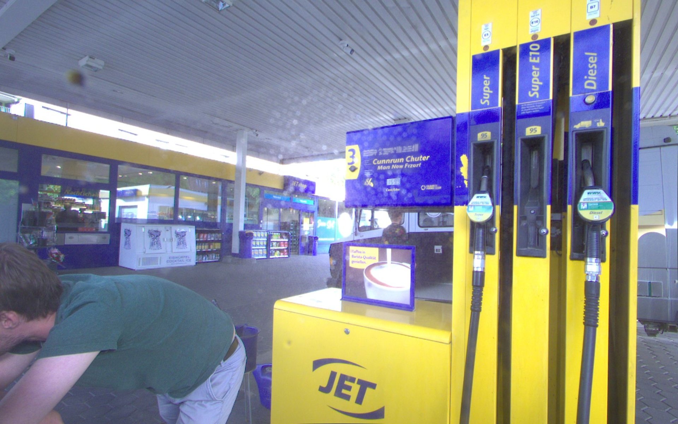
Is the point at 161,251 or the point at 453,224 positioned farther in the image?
the point at 161,251

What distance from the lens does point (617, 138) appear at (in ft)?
3.79

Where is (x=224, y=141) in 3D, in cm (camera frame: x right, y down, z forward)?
(-471, -305, 1422)

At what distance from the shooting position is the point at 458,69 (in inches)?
46.1

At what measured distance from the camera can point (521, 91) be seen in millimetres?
1365

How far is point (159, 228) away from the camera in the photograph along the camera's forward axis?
9898 mm

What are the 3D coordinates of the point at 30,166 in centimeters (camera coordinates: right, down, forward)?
(-732, -118, 821)

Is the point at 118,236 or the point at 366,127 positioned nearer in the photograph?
the point at 366,127

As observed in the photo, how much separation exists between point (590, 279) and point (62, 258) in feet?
32.7

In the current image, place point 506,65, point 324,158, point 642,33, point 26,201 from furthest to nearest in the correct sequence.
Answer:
point 324,158, point 26,201, point 506,65, point 642,33

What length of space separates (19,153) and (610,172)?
10.9 metres

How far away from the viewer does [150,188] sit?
15608mm

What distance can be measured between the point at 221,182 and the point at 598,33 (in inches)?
511

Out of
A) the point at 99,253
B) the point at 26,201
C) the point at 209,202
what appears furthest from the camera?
the point at 209,202

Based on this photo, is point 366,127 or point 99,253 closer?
point 366,127

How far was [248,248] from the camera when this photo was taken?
1212 centimetres

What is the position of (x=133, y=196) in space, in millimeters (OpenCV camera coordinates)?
(-6308, -651, 10611)

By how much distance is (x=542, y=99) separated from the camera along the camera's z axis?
126cm

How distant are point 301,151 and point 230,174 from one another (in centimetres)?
369

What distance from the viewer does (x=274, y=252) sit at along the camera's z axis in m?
14.4

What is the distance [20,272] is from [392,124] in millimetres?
9173

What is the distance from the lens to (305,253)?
669 inches

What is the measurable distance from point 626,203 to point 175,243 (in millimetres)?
10841
